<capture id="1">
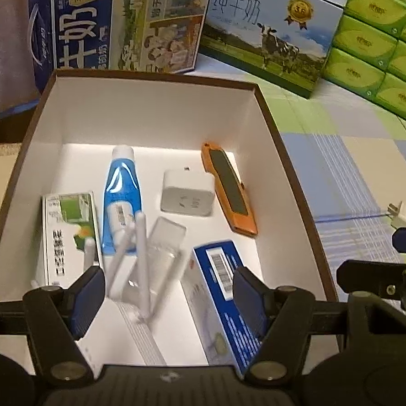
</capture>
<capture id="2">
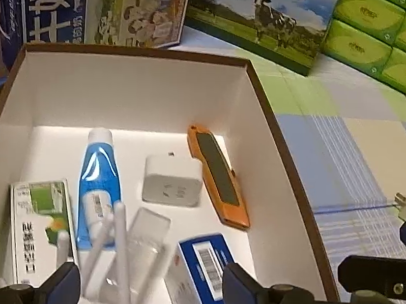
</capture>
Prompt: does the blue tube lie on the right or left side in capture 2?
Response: left

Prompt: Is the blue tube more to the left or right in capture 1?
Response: left

